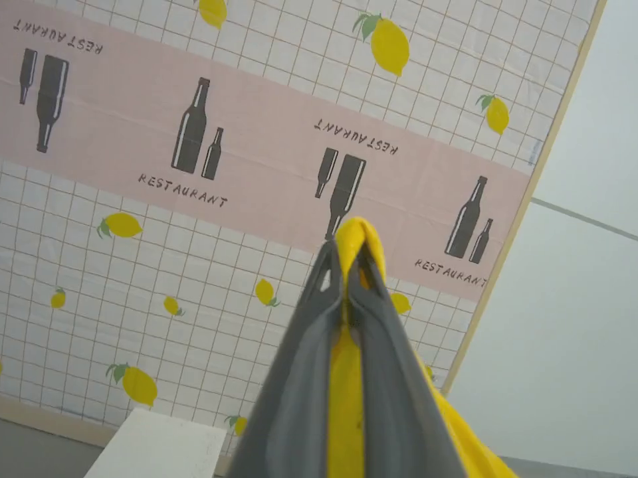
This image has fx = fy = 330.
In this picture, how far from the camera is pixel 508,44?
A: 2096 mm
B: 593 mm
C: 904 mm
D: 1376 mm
B
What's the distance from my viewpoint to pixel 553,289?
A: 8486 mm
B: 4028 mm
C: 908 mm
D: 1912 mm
C
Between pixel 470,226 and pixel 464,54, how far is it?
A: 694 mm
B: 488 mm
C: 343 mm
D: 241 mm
C
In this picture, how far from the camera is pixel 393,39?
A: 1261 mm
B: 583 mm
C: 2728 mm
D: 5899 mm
B
